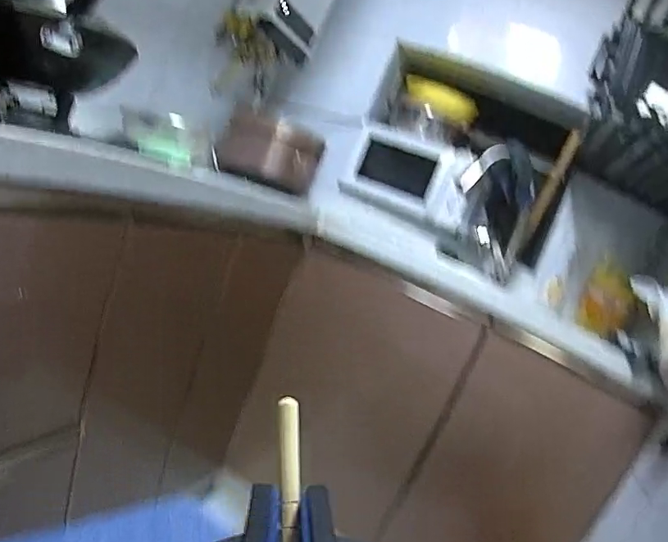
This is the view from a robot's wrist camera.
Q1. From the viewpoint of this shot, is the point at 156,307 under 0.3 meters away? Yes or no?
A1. no

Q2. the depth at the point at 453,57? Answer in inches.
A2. 62.5 inches

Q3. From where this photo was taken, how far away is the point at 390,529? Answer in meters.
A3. 1.085 meters

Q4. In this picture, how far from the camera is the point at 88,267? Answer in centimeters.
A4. 54.7 centimeters

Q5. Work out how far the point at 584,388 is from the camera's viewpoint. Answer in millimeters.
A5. 956 millimeters

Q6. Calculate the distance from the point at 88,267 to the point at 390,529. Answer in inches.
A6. 36.7 inches

